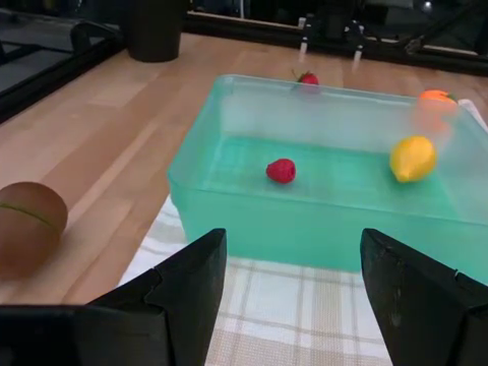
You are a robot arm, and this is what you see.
10 centimetres wide hole, the yellow lemon at (412,163) pass or not
True or false?
=> True
Estimate the true distance between the red berry at (281,169) and the yellow lemon at (412,163). (in centimetres) Number only.
=> 12.6
Depth of the yellow lemon at (412,163) from the viewer (centimetres)? Number only.
=> 31.3
